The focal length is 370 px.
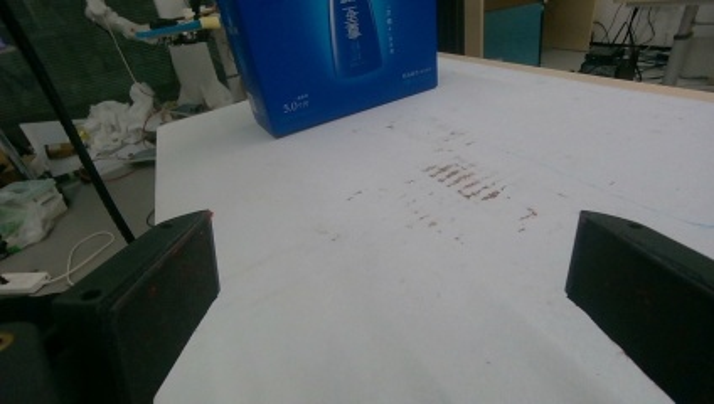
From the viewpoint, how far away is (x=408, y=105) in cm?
49.8

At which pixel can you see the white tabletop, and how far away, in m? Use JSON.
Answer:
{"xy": [379, 278], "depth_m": 0.235}

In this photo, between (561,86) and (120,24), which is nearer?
(561,86)

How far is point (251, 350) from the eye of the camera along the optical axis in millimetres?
209

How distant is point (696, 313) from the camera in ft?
0.201

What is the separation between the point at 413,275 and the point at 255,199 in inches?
7.45

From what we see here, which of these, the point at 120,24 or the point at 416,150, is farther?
the point at 120,24

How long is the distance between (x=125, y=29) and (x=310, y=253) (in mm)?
2726

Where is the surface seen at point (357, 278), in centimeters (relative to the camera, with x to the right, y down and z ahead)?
(0.1, 4.9, 23.9)

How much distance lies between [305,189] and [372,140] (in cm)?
11.0

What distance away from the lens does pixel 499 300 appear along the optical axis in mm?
202

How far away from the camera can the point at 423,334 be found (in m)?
0.195

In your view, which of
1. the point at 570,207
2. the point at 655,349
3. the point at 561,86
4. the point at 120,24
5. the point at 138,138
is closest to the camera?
the point at 655,349

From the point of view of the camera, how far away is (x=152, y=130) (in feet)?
9.468

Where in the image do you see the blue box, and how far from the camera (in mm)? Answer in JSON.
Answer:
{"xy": [337, 58], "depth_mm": 465}

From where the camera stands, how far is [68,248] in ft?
6.066

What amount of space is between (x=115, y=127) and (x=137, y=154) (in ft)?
1.400

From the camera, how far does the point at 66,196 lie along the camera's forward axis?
8.039 ft

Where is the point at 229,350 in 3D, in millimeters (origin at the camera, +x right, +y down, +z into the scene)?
(-73, 86, 212)
